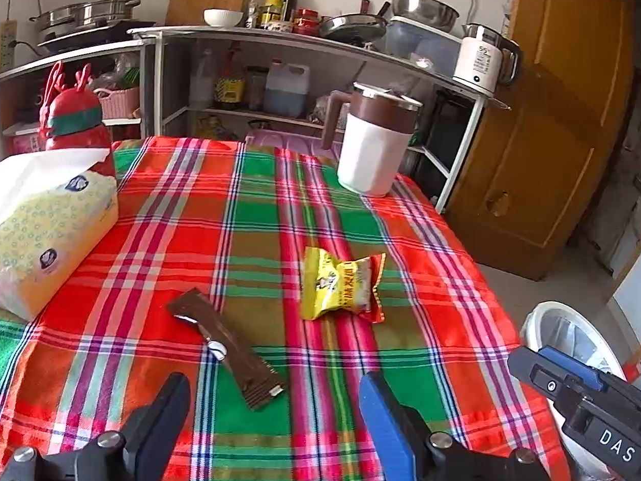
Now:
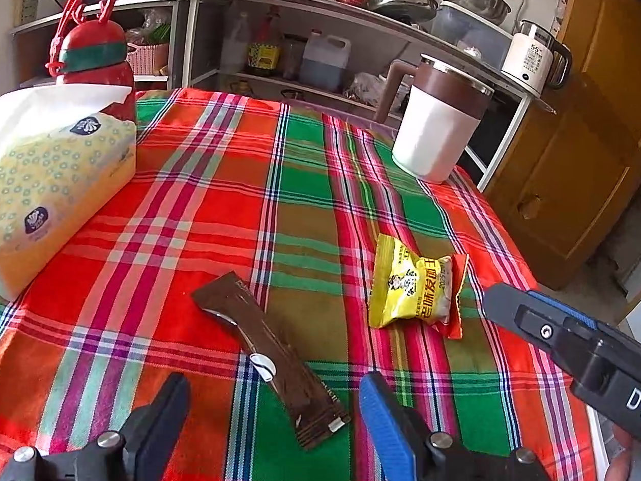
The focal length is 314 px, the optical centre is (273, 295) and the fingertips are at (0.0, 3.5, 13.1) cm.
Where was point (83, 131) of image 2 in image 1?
[76, 188]
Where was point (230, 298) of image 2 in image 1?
[194, 306]
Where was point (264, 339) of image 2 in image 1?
[218, 332]
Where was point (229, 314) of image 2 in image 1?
[193, 317]
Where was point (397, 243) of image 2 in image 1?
[322, 252]
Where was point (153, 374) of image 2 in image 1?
[141, 362]
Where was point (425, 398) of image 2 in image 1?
[354, 371]
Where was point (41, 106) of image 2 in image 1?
[41, 169]
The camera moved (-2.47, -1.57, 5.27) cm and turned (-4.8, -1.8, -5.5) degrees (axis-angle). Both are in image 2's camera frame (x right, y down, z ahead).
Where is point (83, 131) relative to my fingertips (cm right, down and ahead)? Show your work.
Same point in image 1: (76, 188)
Lens distortion: too large to triangulate
Depth by eye ≈ 14.8 cm
Right of the camera ≈ -11.7 cm
Down from the camera ≈ -10.1 cm
From the fingertips = (right, down, depth) − fingertips = (-11.7, -10.1, 14.8) − (0.0, 3.5, 13.1) = (-11.7, -13.6, 1.7) cm
Between the fingers? no
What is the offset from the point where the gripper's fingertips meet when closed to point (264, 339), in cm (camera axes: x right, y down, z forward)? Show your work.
Same point in image 1: (218, 332)
Lens distortion: small
With the camera's turn undone = (218, 332) rotated by (4.8, 1.8, 5.5) degrees = (226, 301)
Shift in x = 226 − 264 = -38 px
Pixels from centre = 226 − 273 = -47 px
Depth = (focal length × move right − pixels from centre × move ahead) ÷ shift = (314 × (-2.47) − (-47) × 5.27) ÷ (-38) = (-775.58 − (-247.69)) ÷ (-38) = -527.89 ÷ (-38) = 13.9 cm
Right of the camera = (x − centre x) × depth ÷ focal length = (264 − 273) × 13.9 ÷ 314 = -0.4 cm
Down from the camera = (y − centre y) × depth ÷ focal length = (339 − 295) × 13.9 ÷ 314 = 1.9 cm
From the fingertips = (right, down, depth) − fingertips = (-0.4, 1.9, 13.9) − (0.0, 3.5, 13.1) = (-0.4, -1.6, 0.8) cm
Between the fingers? maybe
